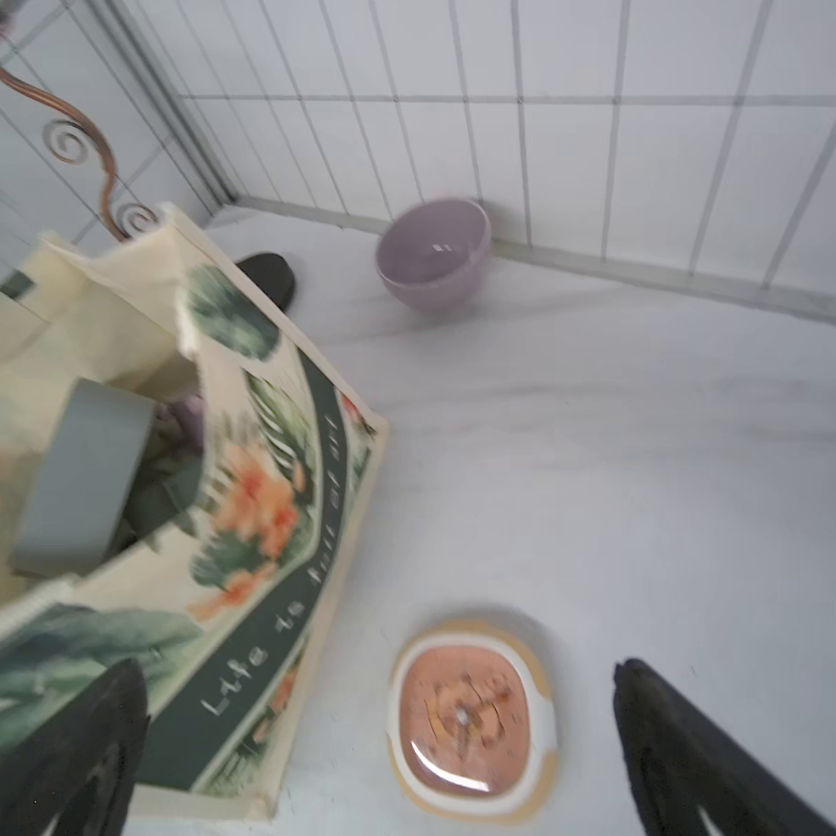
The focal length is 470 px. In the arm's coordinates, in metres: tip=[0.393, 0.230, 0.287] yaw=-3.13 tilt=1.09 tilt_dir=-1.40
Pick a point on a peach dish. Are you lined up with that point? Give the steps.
Peach dish: at (469, 713)
Going straight down, the gripper lands at: (497, 735)
Error right in the picture: about -0.016 m
Error up in the picture: about 0.010 m
Picture right, in the arm's axes = (cos(yaw), sin(yaw)) = (cos(-3.13), sin(-3.13)) = (-1.000, -0.012)
Picture up, in the arm's axes = (-sin(yaw), cos(yaw)) = (0.012, -1.000)
Move = error right * picture right + error up * picture up = -0.016 * (-1.000, -0.012) + 0.010 * (0.012, -1.000) = (0.016, -0.010) m
Goal = tip + move = (0.393, 0.230) + (0.016, -0.010) = (0.409, 0.220) m
Length of the move = sqrt(0.016^2 + (-0.010)^2) = 0.019 m
Lined up (within 0.02 m)? 0.019 < 0.02, so yes
